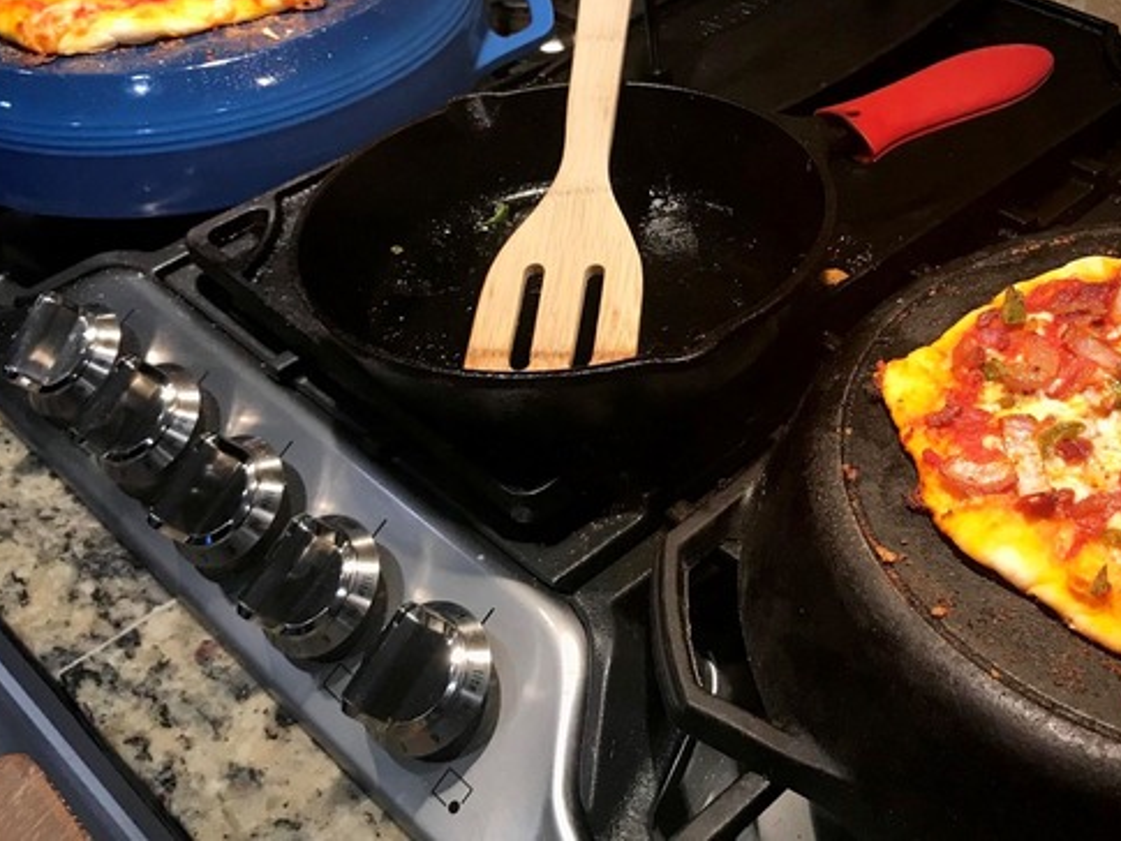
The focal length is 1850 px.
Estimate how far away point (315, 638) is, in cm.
75.1
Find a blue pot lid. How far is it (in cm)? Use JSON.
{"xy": [195, 63], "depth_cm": 94.5}
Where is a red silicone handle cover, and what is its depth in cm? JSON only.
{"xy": [941, 95], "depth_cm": 96.5}
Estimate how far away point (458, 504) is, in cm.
80.3
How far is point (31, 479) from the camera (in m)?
0.892
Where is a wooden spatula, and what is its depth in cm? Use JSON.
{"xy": [578, 185], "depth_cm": 87.5}
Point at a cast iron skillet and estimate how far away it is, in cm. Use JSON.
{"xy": [491, 176], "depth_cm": 95.6}
